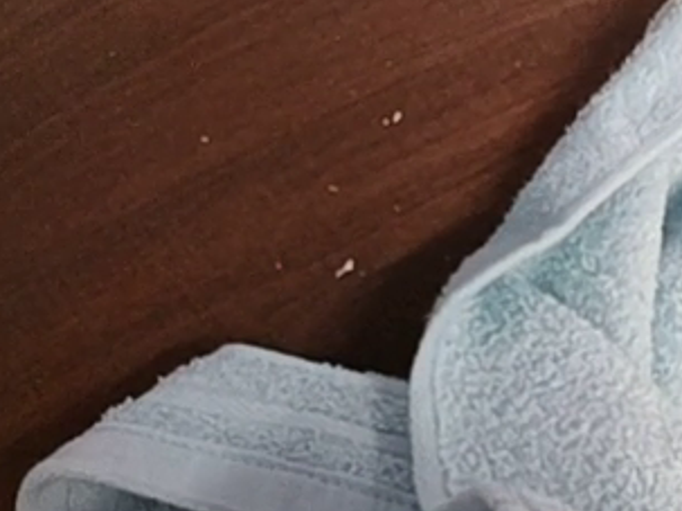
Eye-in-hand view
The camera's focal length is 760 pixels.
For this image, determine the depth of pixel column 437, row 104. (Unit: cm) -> 22.0
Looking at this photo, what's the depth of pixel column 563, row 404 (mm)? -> 152
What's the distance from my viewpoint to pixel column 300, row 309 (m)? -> 0.198
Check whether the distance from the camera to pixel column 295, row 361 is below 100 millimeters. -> No
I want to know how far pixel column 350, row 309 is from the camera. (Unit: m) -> 0.199
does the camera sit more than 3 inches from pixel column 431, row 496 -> Yes
